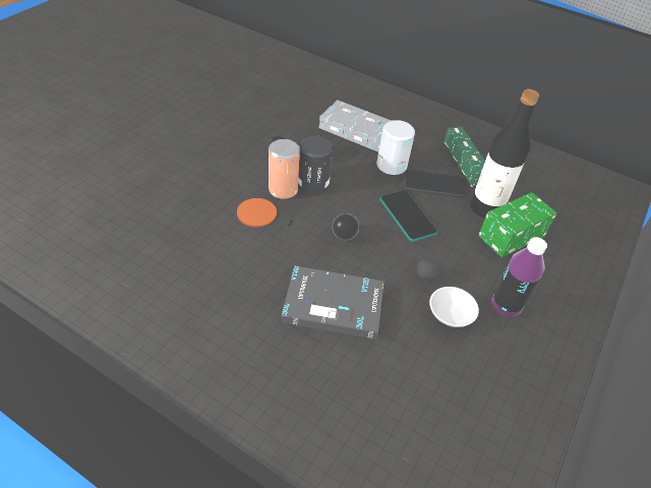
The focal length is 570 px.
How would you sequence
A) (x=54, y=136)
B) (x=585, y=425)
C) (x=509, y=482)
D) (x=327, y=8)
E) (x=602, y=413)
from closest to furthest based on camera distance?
(x=509, y=482) → (x=602, y=413) → (x=585, y=425) → (x=54, y=136) → (x=327, y=8)

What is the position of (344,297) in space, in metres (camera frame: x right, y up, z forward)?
(0.035, -0.101, 1.066)

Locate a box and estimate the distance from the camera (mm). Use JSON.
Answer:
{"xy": [465, 154], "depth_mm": 1356}

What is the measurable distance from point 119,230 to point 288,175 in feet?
1.211

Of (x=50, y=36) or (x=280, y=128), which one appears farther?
(x=50, y=36)

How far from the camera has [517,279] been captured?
1.017m

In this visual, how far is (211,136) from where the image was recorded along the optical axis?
1.402 m

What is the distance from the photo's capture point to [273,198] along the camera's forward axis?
4.156ft

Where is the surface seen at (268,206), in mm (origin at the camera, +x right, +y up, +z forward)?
(-126, 82, 1242)

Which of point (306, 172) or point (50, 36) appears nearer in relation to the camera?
point (306, 172)

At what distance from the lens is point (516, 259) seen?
3.318ft

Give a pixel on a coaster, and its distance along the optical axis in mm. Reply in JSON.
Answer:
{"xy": [256, 212], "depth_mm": 1227}

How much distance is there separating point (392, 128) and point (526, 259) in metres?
0.463

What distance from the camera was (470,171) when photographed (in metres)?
1.338

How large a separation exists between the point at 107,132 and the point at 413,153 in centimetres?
75.6

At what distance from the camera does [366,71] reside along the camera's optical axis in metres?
1.678

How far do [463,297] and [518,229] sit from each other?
0.192 metres

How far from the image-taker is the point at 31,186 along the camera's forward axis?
1.238m

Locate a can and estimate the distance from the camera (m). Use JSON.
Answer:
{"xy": [283, 168], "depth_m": 1.198}

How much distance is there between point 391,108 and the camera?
1.543 meters
